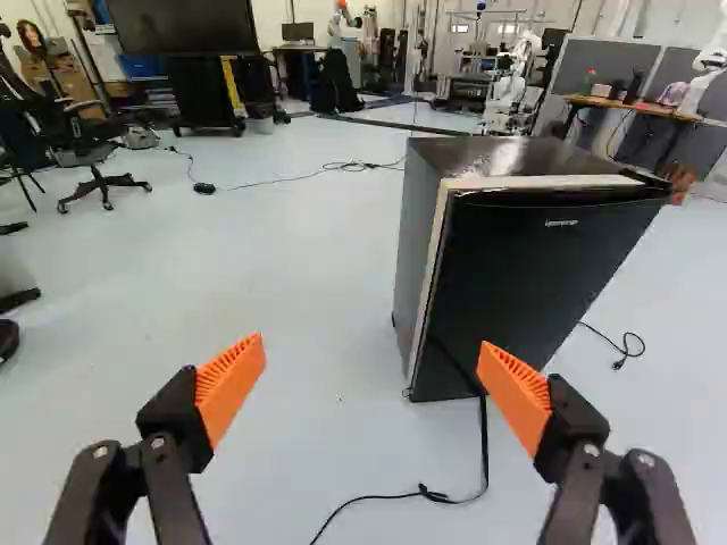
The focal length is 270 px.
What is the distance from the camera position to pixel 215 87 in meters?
3.444

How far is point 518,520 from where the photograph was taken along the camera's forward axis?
0.752 metres

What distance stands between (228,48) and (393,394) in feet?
13.052

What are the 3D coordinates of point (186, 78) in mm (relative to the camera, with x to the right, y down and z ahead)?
(-2360, -2596, 3333)

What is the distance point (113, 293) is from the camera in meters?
1.387

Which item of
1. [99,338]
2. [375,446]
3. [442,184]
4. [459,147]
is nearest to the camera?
[442,184]

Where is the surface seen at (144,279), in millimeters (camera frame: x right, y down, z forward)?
(-1263, -26, 1478)

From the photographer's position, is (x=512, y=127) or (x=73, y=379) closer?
(x=73, y=379)

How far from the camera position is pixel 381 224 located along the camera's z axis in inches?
80.06

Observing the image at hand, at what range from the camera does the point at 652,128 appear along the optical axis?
251.1cm

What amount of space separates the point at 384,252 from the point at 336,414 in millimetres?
1050

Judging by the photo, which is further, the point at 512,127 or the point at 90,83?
the point at 90,83

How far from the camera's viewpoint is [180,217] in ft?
6.678

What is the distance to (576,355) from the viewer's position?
3.859ft

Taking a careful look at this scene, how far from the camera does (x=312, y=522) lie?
727 mm

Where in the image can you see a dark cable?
(484,436)

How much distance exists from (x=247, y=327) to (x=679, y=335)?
2.083 meters

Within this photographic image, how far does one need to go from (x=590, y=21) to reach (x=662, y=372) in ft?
26.545
